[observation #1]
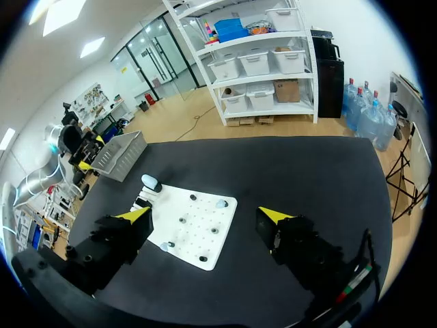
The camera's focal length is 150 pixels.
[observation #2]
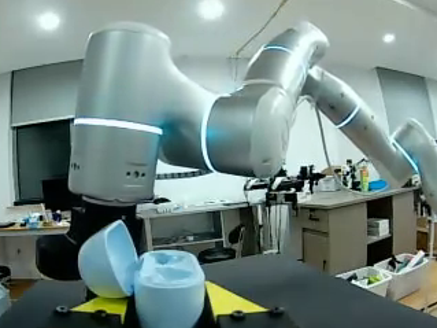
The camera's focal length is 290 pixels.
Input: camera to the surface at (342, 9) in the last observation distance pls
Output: 2.34 m
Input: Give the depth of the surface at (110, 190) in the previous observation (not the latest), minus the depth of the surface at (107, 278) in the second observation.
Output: 0.41 m
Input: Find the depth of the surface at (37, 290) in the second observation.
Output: 0.53 m
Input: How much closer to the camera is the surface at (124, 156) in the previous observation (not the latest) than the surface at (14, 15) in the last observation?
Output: 1.14 m
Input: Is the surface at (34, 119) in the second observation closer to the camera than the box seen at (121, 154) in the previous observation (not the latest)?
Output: nope
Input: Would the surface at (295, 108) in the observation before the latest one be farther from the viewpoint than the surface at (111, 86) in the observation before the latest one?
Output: nope
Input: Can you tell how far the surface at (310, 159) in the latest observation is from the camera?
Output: 3.34 m
